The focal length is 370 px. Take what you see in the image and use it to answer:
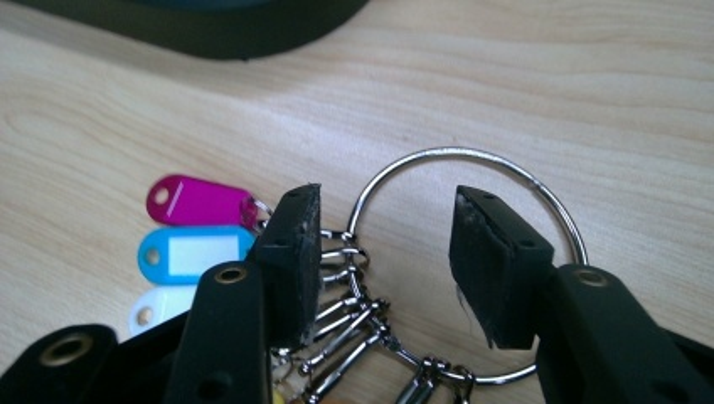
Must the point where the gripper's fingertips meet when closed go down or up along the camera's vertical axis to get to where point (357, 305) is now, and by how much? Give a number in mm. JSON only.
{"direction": "down", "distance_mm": 28}

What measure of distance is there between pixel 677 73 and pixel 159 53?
232 mm

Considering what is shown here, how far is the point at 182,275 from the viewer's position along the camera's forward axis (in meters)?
0.135

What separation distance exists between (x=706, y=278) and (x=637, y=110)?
0.069m

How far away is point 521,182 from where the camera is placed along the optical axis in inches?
5.63

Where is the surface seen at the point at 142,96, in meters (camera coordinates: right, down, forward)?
(-0.097, -0.049, 0.166)

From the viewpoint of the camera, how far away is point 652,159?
14.3cm

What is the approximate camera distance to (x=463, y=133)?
151mm

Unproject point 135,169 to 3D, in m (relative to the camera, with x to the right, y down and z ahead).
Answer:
(-0.093, -0.014, 0.154)

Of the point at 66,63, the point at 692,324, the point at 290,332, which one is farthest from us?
the point at 66,63

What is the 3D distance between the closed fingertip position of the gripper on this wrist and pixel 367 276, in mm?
30

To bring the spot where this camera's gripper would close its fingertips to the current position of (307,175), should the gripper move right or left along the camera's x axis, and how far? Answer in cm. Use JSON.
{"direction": "left", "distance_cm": 2.9}

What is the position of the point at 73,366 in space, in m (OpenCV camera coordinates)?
(-0.041, 0.024, 0.052)

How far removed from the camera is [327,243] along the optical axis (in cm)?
14.0

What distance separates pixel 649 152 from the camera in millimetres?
144

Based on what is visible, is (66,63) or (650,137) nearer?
(650,137)

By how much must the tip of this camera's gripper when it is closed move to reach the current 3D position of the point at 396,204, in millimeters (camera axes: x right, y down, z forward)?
(7, -8, 30)

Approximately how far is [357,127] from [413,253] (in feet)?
0.190

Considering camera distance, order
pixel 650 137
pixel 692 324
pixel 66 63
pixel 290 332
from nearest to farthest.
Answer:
1. pixel 290 332
2. pixel 692 324
3. pixel 650 137
4. pixel 66 63

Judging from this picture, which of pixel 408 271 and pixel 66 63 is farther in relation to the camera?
pixel 66 63

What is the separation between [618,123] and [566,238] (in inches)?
2.20

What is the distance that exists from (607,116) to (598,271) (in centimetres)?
10.9

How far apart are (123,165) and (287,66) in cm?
8.3

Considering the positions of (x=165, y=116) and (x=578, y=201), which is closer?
(x=578, y=201)

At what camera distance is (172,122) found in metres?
0.161

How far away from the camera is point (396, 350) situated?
12.6 cm

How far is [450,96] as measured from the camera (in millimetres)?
157
